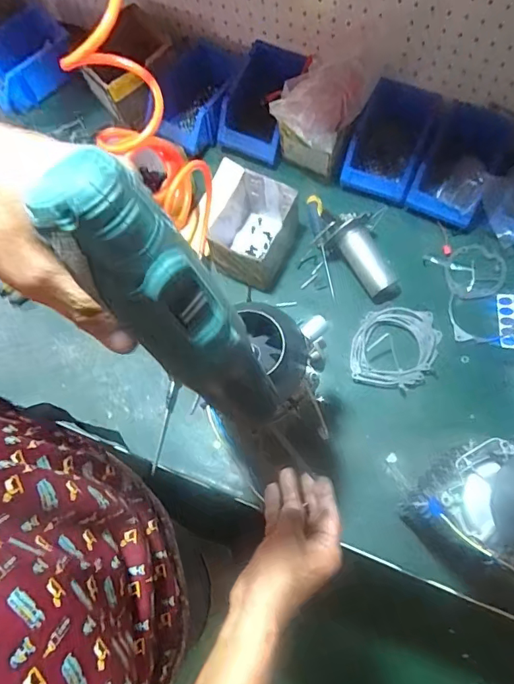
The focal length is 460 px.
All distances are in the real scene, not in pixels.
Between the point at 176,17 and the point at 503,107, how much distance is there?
24.02 inches

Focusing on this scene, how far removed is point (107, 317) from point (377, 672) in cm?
141.9

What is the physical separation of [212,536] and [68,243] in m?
0.648

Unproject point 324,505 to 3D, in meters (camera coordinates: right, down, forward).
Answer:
(0.070, 0.170, 0.448)

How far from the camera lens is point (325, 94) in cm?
72.6

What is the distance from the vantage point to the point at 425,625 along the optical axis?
124.4cm

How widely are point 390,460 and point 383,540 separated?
121mm

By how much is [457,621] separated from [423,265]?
1081mm

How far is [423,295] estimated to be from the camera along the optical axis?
77.8 cm

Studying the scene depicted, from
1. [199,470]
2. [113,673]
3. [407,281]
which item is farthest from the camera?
[407,281]

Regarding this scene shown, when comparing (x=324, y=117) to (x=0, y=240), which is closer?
(x=0, y=240)

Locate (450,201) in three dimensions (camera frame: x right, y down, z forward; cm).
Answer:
(32.7, -22.9, 78.8)

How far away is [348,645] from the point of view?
4.199 feet

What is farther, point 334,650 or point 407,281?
point 334,650

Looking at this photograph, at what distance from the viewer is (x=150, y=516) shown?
0.420 meters

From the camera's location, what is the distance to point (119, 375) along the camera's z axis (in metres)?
0.783

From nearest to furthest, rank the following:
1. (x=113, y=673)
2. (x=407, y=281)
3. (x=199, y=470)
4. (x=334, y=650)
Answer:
(x=113, y=673)
(x=199, y=470)
(x=407, y=281)
(x=334, y=650)

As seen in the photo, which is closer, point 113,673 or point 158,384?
point 113,673

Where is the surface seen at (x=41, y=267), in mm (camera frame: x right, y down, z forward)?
(-105, -35, 236)

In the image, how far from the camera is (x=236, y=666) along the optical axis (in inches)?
13.27

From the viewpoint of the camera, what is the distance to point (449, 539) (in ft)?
1.978

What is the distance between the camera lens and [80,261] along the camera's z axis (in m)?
0.198

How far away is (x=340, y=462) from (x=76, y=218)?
60.1cm
